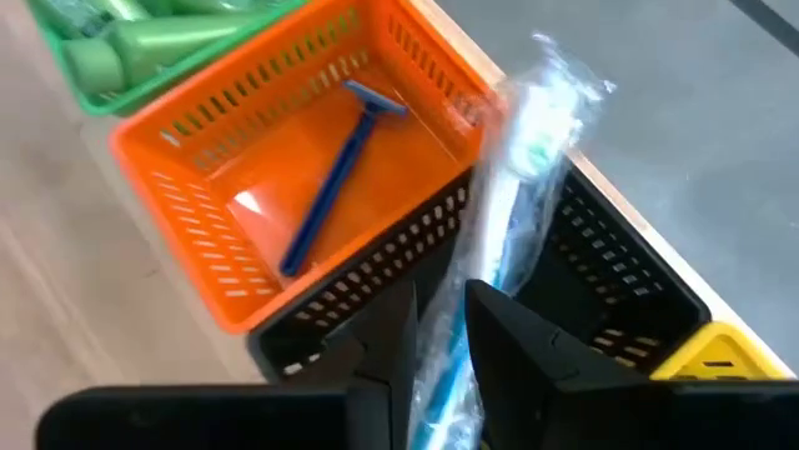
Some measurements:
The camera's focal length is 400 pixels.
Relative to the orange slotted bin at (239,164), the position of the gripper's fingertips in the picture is lower.
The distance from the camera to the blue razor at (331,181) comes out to 0.23 m.
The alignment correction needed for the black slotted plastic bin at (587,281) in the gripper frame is 0.08 m to the right and 0.04 m down.
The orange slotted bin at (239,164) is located 0.17 m from the end effector's fingertips.
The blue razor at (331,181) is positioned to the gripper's left.
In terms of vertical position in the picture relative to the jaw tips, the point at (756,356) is further down.
